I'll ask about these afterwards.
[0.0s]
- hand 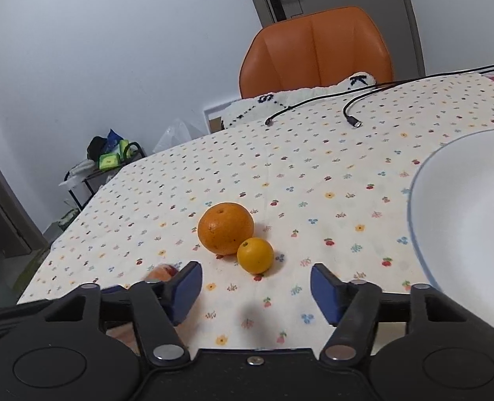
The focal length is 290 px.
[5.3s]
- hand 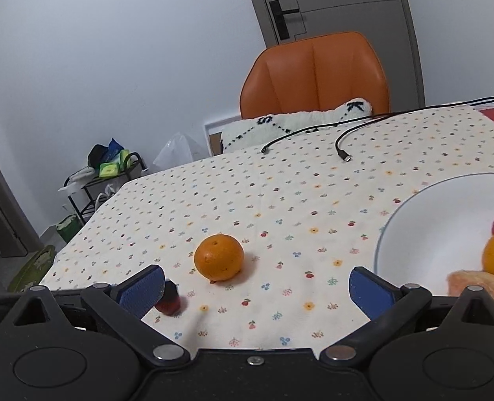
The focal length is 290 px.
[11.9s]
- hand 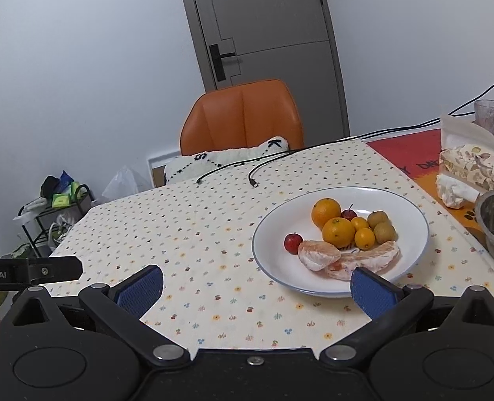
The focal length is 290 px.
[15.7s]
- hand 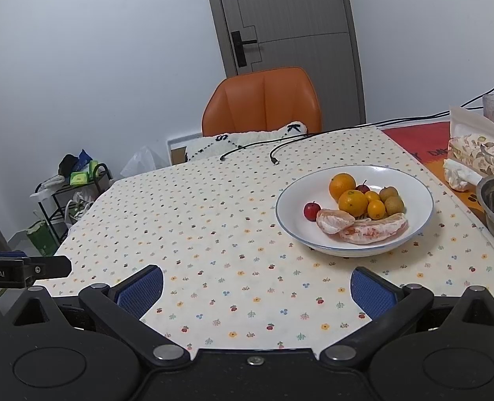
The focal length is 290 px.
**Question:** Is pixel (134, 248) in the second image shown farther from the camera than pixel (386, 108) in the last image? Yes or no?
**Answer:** no

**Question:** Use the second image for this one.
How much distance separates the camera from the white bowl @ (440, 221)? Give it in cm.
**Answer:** 20.1 centimetres

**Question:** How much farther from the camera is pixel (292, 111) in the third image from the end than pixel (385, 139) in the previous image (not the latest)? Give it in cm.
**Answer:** 25.7 centimetres

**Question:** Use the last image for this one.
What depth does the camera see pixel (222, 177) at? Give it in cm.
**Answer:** 61.7 centimetres

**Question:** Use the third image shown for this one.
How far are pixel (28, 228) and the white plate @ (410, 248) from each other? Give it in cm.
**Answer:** 250.5 centimetres

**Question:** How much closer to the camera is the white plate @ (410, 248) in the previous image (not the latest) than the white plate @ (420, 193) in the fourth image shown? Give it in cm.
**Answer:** 6.0 centimetres

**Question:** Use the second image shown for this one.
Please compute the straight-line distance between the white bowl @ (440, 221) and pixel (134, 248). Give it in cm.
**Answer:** 33.9 centimetres

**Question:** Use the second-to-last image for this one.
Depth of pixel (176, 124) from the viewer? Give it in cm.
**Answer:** 183.3 centimetres

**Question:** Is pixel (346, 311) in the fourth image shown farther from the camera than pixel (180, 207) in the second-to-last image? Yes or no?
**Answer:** no

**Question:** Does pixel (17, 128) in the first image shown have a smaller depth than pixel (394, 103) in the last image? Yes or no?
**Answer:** no

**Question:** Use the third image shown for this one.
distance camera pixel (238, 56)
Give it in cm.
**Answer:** 167.0 centimetres

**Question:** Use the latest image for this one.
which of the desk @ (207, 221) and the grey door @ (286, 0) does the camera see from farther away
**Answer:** the grey door

